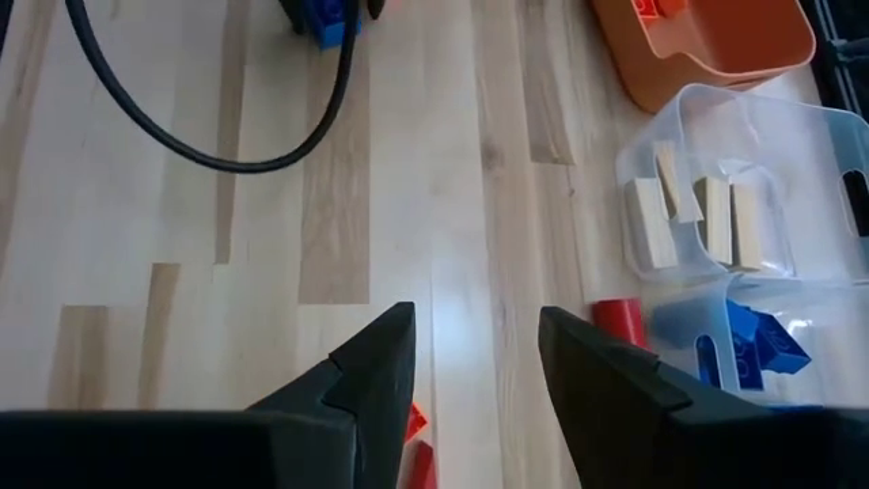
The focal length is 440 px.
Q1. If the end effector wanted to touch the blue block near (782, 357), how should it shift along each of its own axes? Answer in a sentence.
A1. It's 248 mm right, 139 mm down and 184 mm forward in the gripper's frame.

